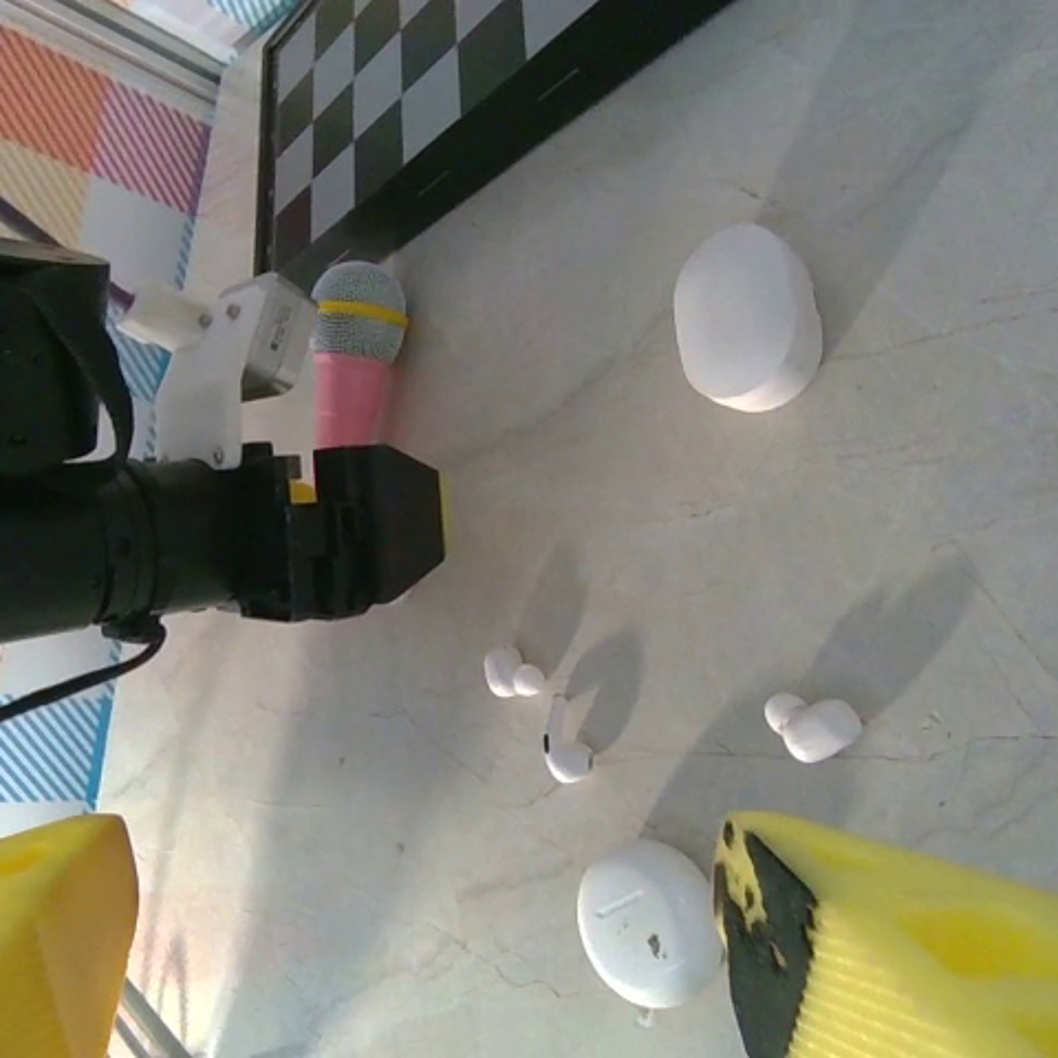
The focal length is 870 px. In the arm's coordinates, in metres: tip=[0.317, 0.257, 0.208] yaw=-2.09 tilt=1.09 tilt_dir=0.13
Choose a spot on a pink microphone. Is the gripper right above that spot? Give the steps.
Pink microphone: pixel (355, 364)
Where the gripper would land: (1025, 829)
Error right in the image ≈ -0.228 m
Error up in the image ≈ 0.218 m
Image right, in the arm's axes = (cos(yaw), sin(yaw)) = (cos(-2.09), sin(-2.09)) = (-0.496, -0.868)
Image up, in the arm's axes = (-sin(yaw), cos(yaw)) = (0.868, -0.496)
Move = error right × image right + error up × image up = -0.228 × (-0.496, -0.868) + 0.218 × (0.868, -0.496) = (0.302, 0.090) m
Goal = tip + move = (0.317, 0.257) + (0.302, 0.090) = (0.619, 0.347) m
Length of the move = √(0.302² + 0.090²) = 0.315 m
Lined up (within 0.02 m)? 0.315 ≥ 0.02, so no
